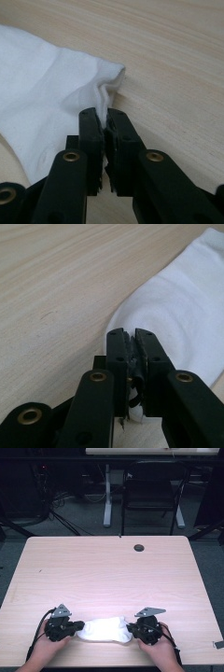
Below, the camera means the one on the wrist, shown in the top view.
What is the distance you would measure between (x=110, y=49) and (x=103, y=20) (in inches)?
1.31

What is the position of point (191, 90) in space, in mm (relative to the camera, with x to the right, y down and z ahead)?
(53, -15, 147)

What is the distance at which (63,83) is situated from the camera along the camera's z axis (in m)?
0.141

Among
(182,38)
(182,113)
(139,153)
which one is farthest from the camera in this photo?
(182,38)

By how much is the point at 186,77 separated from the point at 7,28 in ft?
0.490

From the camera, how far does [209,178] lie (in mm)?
123

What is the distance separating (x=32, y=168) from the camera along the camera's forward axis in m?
0.108

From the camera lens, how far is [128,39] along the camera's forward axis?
17.0 centimetres

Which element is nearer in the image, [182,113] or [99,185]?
[99,185]

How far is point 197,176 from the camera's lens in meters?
0.124

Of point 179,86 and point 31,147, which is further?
point 179,86

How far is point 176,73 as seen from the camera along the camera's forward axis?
0.153m

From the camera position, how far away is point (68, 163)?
0.065m

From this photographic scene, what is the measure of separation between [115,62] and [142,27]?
0.041 meters

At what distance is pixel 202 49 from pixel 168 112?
0.189ft

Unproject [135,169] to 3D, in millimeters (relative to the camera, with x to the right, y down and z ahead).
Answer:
(8, 21, 75)

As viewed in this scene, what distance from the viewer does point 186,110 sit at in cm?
14.1

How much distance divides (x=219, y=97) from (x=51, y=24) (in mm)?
151

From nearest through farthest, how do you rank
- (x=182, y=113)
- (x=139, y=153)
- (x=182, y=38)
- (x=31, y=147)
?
(x=139, y=153)
(x=31, y=147)
(x=182, y=113)
(x=182, y=38)

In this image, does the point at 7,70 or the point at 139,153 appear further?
the point at 7,70

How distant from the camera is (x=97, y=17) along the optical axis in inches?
7.23

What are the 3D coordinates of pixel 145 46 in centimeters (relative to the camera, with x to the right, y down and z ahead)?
(2.5, -5.2, 16.6)

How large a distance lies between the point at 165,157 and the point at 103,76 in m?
0.067
